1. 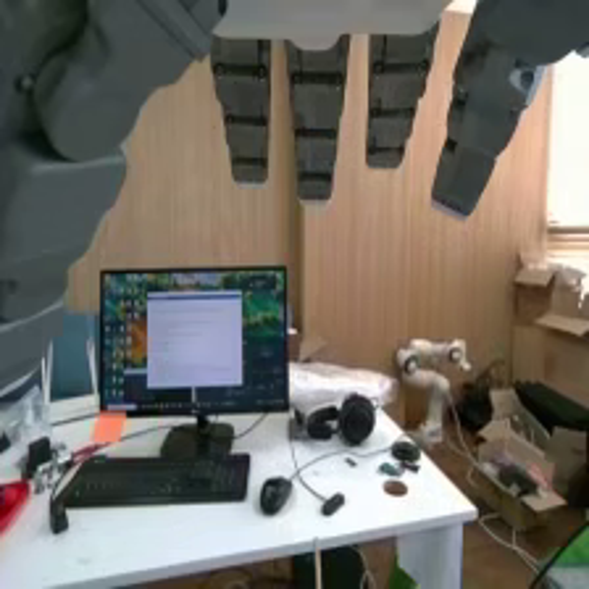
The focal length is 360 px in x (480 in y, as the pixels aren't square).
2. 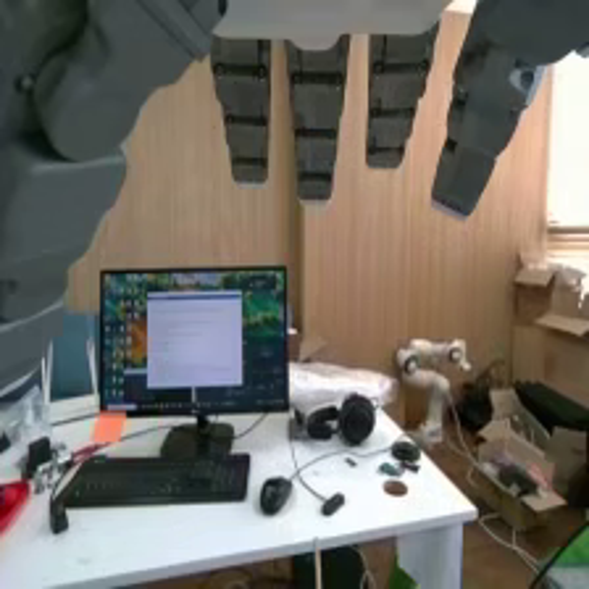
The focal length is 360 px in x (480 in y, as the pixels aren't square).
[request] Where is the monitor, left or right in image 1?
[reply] left
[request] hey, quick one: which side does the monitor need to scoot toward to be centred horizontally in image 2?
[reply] right
